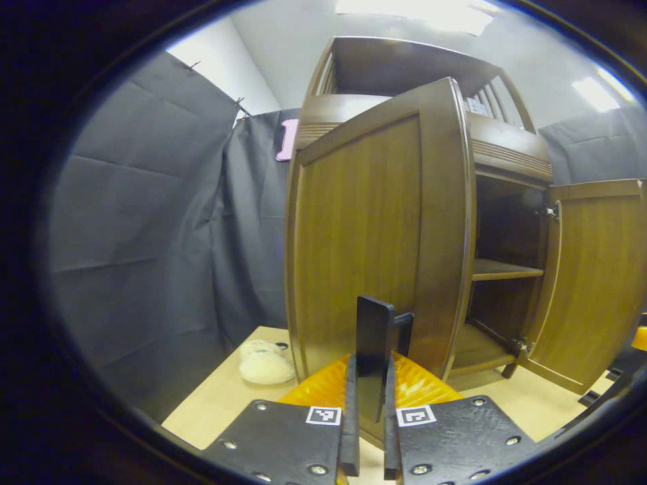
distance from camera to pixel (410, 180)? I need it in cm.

approximately 12 centimetres

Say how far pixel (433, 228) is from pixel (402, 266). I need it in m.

approximately 0.03 metres

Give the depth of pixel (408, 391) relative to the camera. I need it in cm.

approximately 6 centimetres

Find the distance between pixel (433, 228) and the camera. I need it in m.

approximately 0.10 metres

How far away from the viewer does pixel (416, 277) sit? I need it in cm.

approximately 11 centimetres

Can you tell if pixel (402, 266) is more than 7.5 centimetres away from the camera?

yes

